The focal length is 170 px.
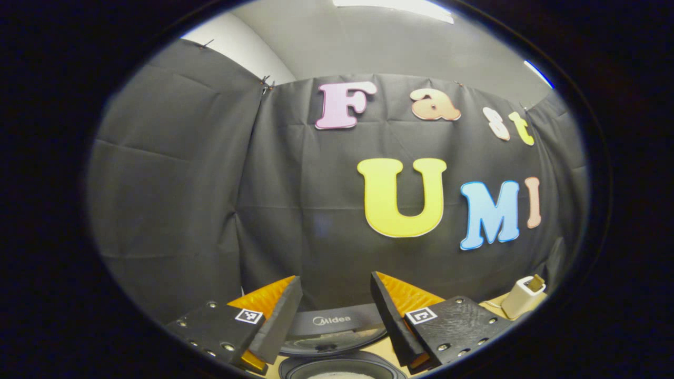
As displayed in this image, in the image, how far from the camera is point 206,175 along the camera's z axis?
53.5 centimetres

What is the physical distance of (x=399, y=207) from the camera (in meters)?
0.59

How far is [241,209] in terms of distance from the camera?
67.7cm

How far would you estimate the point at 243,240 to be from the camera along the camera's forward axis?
642mm

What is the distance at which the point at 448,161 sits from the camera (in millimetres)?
587

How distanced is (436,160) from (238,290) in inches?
43.75

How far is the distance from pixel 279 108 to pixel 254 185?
513mm

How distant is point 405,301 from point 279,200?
0.64m

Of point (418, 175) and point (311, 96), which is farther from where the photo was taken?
point (311, 96)

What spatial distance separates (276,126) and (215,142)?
331 millimetres

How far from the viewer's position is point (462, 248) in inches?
20.12

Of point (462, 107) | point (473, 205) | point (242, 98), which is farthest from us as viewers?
point (242, 98)

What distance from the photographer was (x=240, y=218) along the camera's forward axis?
2.189 ft

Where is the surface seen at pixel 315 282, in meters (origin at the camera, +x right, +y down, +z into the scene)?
(-0.088, 0.422, 0.575)

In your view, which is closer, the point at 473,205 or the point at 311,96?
the point at 473,205

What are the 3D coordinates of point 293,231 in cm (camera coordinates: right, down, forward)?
(-17.4, 18.3, 62.6)

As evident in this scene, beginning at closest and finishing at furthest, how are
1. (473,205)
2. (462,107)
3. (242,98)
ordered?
(473,205)
(462,107)
(242,98)

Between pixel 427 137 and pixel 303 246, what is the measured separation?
2.414 feet

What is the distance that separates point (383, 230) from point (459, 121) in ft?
2.33

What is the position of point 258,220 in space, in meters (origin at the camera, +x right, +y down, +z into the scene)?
(-0.340, 0.148, 0.651)

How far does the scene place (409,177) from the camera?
0.61 meters

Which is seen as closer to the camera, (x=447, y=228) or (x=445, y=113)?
(x=447, y=228)

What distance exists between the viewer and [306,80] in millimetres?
831
